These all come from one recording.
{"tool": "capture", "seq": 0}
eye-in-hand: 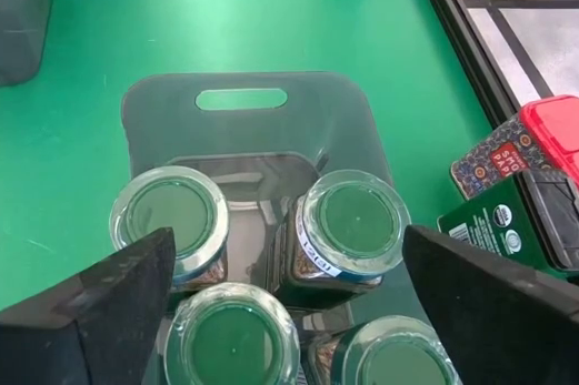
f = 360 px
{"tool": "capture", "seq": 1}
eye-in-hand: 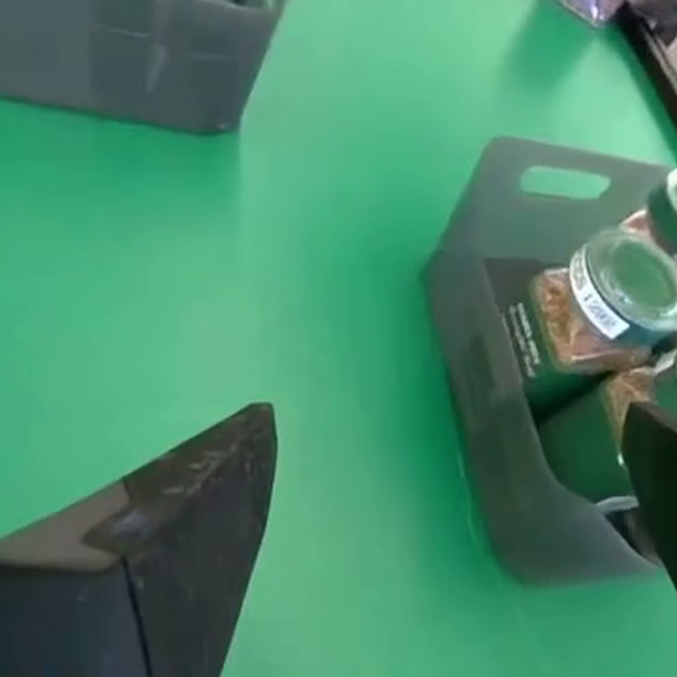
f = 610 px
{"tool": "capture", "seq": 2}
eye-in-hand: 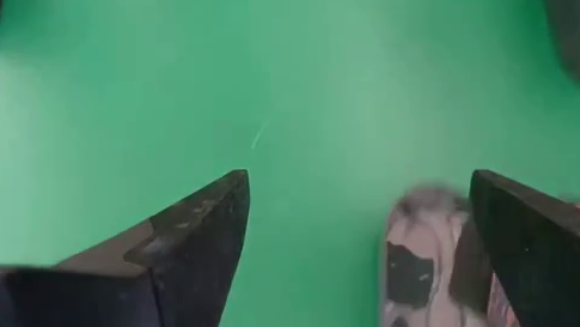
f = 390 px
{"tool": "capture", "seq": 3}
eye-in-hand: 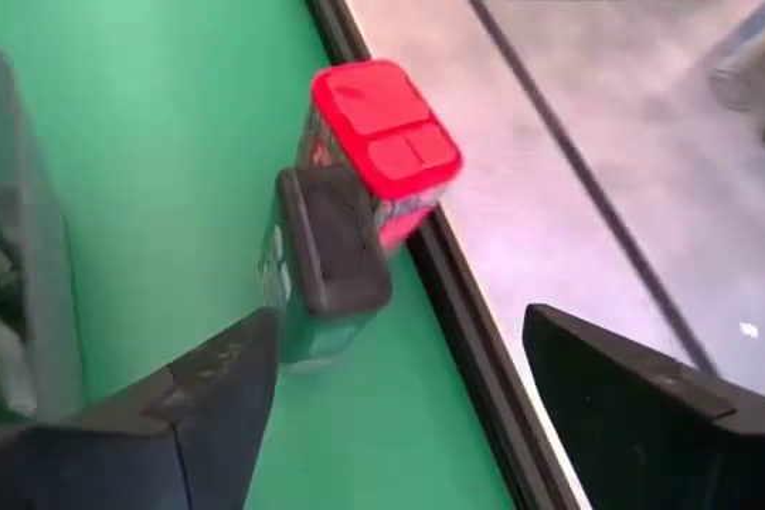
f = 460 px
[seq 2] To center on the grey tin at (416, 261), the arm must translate right.
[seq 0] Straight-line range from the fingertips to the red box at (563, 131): 217 mm.
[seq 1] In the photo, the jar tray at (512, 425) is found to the right of the gripper.
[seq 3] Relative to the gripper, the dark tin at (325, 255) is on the left.
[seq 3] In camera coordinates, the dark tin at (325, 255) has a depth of 158 mm.
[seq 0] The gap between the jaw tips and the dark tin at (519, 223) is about 167 mm.
